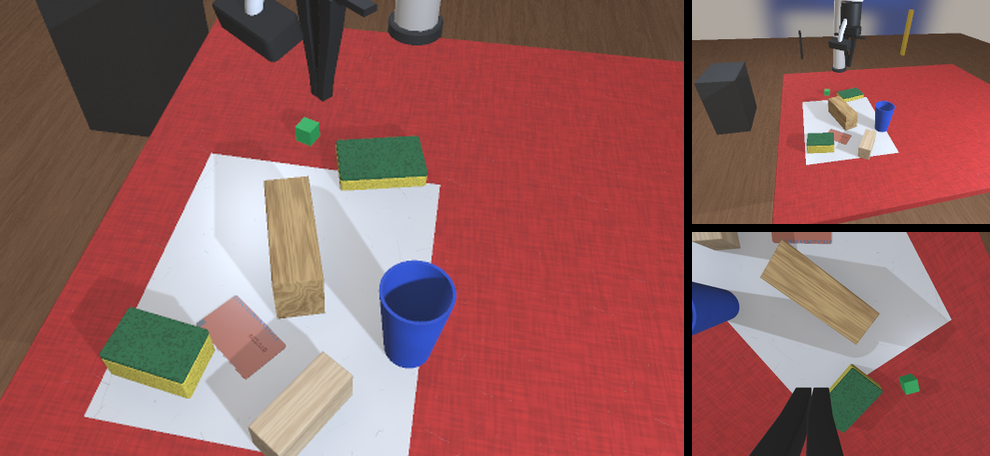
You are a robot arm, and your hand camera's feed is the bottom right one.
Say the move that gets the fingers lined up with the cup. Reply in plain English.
Aligning the claw with the cup in the end effector's frame takes 5.2 in to the left and 1.4 in up.
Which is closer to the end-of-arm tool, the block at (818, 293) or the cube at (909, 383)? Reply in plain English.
In the comparison of the block at (818, 293) and the cube at (909, 383), the gripper's nearest is the block.
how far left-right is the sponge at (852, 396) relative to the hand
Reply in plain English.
I need to move sideways to line up with the sponge at (852, 396), and the move is 1.6 in to the right.
